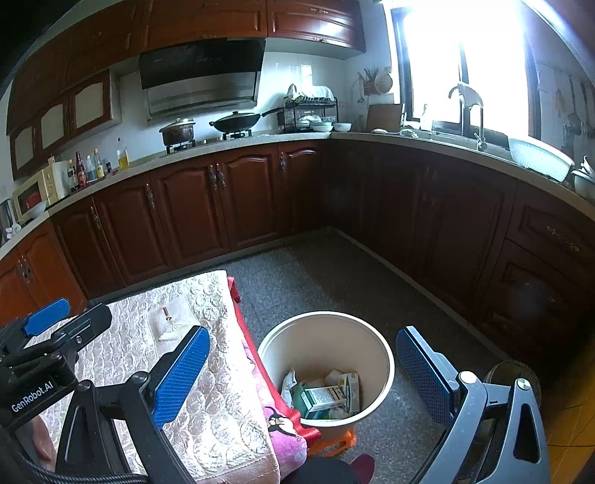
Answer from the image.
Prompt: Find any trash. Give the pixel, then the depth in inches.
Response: <324, 395>, 18.9 inches

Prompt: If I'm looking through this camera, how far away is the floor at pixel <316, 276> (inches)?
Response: Roughly 55.0 inches from the viewpoint.

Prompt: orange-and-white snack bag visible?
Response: no

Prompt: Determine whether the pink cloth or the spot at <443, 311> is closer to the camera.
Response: That would be the pink cloth.

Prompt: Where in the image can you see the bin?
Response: <387, 357>

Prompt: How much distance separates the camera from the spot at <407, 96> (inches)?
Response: 53.1 inches.

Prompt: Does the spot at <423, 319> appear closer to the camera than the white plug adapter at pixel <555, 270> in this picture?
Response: I can't see the white plug adapter here.

